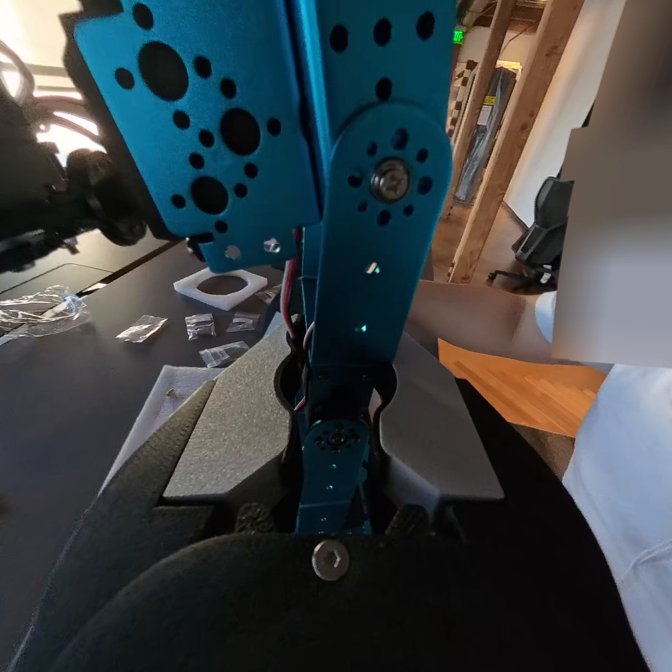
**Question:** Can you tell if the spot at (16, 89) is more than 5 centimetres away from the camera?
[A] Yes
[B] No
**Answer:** [A] Yes

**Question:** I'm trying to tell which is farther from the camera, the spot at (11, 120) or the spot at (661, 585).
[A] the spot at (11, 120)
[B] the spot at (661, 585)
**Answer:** [B] the spot at (661, 585)

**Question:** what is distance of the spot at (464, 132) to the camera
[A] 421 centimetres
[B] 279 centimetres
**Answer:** [A] 421 centimetres

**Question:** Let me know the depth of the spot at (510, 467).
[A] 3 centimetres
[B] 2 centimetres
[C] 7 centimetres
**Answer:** [C] 7 centimetres

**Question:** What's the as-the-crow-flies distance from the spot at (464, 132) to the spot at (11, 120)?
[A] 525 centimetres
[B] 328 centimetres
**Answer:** [A] 525 centimetres

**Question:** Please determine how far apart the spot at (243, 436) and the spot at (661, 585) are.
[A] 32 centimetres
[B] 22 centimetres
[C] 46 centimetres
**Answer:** [A] 32 centimetres

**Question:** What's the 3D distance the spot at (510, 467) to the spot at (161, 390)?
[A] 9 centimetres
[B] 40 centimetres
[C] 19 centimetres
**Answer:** [B] 40 centimetres

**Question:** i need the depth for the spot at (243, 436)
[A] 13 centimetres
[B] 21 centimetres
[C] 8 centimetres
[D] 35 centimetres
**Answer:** [C] 8 centimetres

